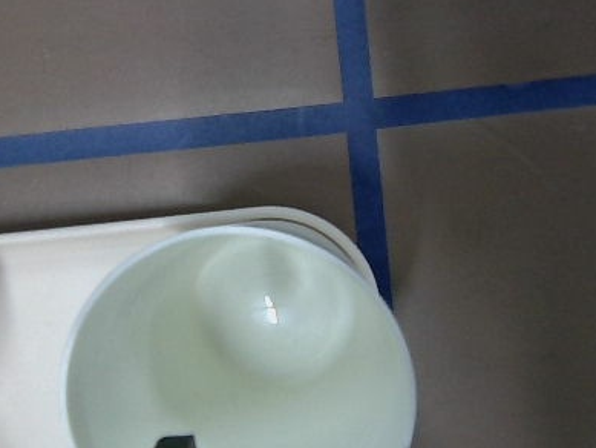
### How far does pixel (463, 378) lie from the point of view of this shot in cm? Round it.
24 cm

### Give the pixel coordinates of the pale green cup.
(241, 393)

